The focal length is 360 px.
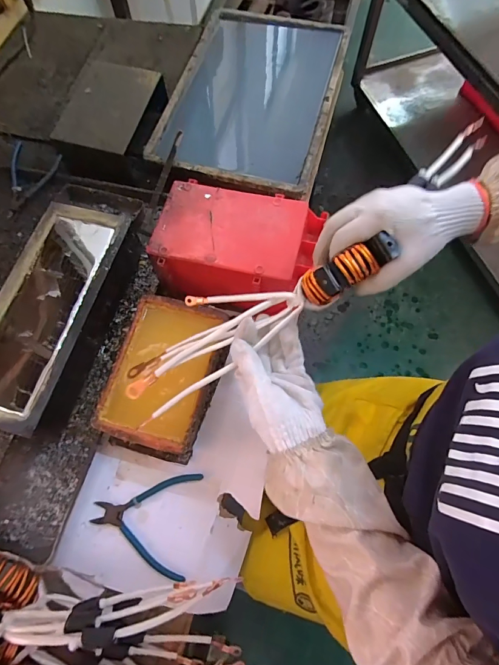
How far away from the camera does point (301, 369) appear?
1.303 ft

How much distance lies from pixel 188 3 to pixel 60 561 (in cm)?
144.0

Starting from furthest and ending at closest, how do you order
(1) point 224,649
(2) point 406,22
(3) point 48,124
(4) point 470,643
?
(2) point 406,22, (3) point 48,124, (1) point 224,649, (4) point 470,643

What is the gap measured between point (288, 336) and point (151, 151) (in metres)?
0.45

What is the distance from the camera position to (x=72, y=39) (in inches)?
34.14

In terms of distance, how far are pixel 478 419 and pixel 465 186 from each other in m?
0.24

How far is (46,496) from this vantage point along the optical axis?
47.4 cm

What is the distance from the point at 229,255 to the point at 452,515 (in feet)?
1.23

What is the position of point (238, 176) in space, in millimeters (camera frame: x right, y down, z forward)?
(-21, -260, 601)

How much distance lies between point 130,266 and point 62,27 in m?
0.75

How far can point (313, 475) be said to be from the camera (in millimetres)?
313

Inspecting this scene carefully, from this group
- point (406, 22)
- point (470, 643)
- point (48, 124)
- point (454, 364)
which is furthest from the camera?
point (406, 22)

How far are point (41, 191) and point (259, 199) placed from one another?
1.412ft

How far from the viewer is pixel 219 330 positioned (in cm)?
42.2

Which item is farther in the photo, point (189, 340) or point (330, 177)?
point (330, 177)

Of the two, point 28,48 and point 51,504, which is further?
point 28,48

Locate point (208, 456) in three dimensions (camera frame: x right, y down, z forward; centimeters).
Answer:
(-5.9, 17.5, 49.3)

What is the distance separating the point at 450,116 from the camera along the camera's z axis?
137.1cm

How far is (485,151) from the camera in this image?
1.41 meters

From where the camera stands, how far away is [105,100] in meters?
0.67

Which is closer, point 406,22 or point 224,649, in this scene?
point 224,649

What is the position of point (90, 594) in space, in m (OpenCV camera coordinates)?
(-0.199, 0.326, 0.427)

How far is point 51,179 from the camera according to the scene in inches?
25.49
